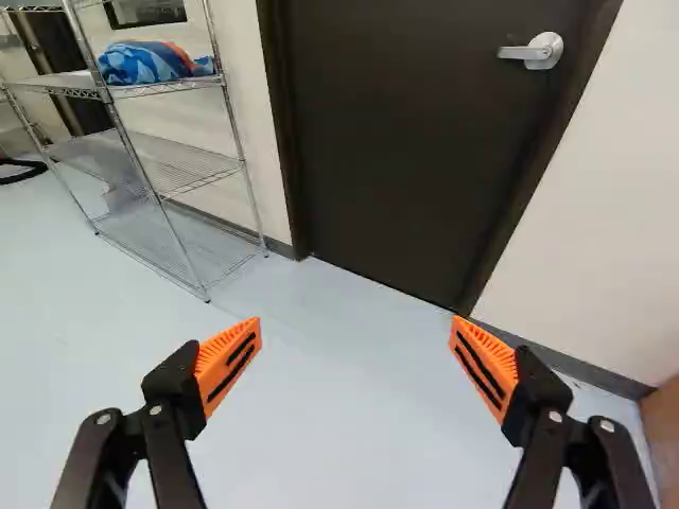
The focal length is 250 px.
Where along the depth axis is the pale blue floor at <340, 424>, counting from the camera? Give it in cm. Its depth is about 79.7 cm.
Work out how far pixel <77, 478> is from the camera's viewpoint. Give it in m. Looks like 0.078 m.
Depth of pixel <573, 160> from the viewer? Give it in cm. 65.7 cm or so.
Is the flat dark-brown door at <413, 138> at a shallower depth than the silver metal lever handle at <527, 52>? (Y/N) N
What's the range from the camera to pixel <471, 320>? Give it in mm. 1116 mm.
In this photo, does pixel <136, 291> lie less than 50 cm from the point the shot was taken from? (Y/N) N
